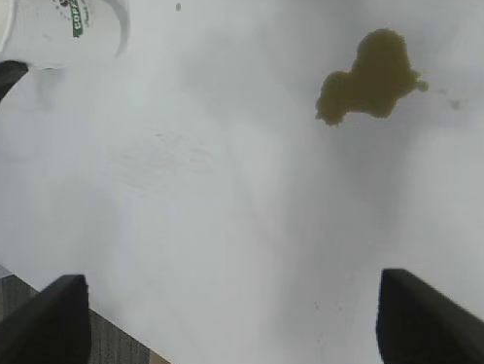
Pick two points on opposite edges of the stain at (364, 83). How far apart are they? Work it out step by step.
Actual size ~ 6.8 cm
Edges: (317, 117), (407, 54)
Size in pixels = sqrt((407 - 317)**2 + (117 - 54)**2) = 110 px
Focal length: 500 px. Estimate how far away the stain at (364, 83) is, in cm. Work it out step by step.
Distance = focal length * actual size / size in pixels = 500 * 6.8 / 110 = 30.9 cm
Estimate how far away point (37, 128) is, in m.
0.54
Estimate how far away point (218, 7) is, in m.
0.37
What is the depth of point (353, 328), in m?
0.34
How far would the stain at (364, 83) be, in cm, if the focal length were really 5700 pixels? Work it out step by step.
Distance = focal length * actual size / size in pixels = 5700 * 6.8 / 110 = 352.4 cm
